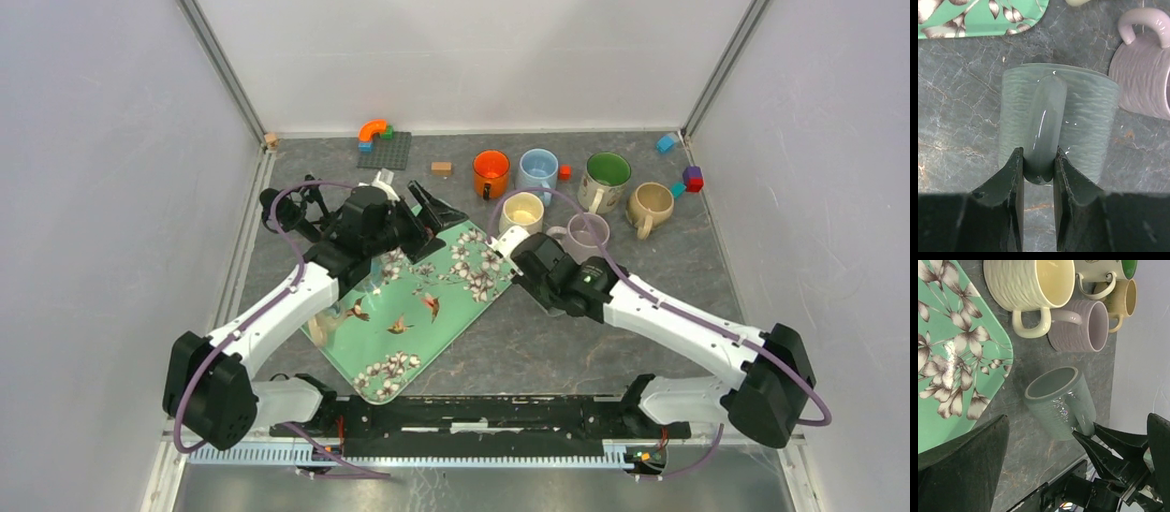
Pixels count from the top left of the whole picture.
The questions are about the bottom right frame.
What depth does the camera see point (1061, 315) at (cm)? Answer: 37.9 cm
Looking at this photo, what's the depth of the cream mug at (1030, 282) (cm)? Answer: 29.1 cm
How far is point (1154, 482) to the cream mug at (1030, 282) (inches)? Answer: 10.5 in
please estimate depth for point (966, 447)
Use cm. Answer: 9.7 cm
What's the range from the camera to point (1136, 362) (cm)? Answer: 72.7 cm
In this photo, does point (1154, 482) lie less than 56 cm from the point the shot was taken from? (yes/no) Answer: yes
